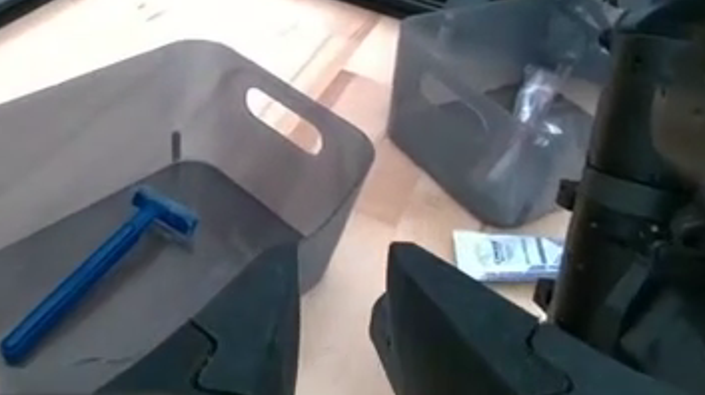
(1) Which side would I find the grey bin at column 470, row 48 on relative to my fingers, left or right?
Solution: right
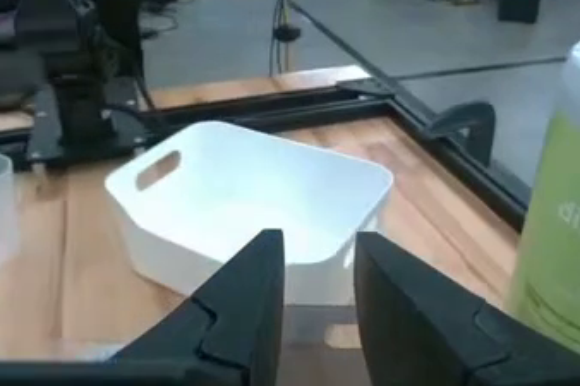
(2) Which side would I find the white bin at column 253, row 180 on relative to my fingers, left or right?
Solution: left
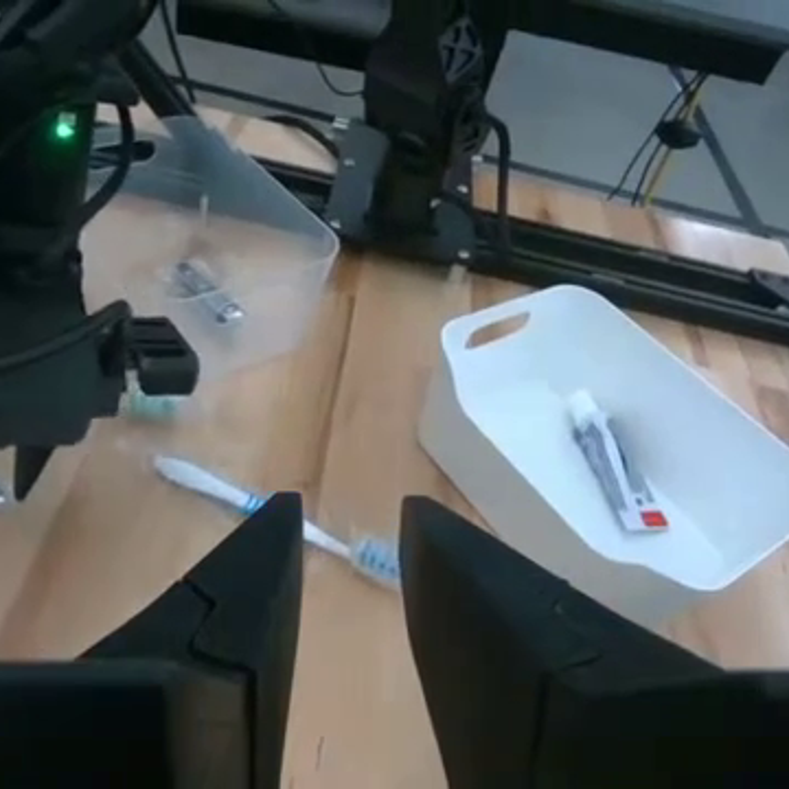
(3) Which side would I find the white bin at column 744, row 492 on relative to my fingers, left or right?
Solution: right
